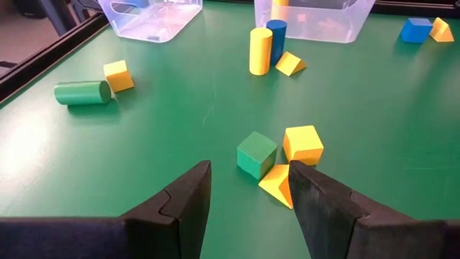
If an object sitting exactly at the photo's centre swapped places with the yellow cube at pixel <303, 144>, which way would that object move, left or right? right
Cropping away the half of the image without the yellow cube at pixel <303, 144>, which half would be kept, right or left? right
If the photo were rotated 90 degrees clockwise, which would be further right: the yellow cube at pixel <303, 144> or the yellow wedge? the yellow cube
